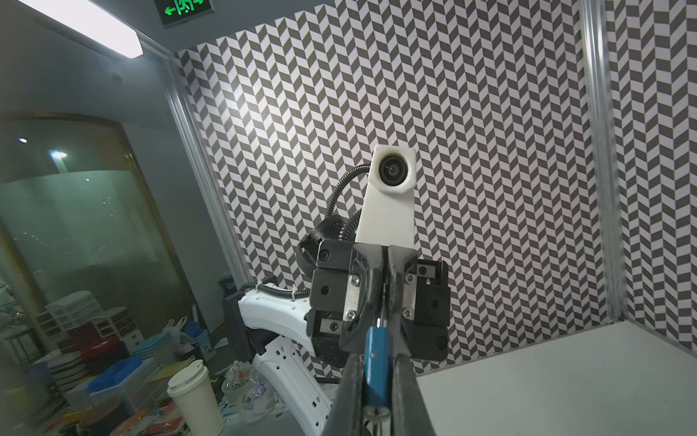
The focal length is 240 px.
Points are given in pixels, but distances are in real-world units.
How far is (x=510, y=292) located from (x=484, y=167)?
13.65 inches

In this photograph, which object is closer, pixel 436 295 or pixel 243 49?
pixel 436 295

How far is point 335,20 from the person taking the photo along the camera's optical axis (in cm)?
57.8

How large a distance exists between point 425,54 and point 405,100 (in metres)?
0.108

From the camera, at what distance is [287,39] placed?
1.917ft

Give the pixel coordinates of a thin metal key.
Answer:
(379, 319)

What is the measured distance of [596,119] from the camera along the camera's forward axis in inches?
24.00

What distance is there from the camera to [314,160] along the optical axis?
2.091 ft

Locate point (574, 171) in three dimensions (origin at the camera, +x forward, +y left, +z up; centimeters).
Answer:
(64.2, -52.6, 15.1)

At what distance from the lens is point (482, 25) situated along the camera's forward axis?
0.580 meters

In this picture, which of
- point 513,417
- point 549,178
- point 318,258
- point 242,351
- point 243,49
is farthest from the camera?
point 549,178

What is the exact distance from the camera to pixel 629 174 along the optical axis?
0.597m

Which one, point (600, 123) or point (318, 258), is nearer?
point (318, 258)

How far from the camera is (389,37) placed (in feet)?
1.919

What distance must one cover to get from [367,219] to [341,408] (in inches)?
4.76

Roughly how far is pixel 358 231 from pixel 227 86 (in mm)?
651

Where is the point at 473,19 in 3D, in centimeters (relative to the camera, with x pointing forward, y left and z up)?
(57.8, -23.2, 47.4)

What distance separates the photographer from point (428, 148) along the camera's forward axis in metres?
0.632

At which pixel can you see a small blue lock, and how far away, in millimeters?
(379, 358), 84 millimeters
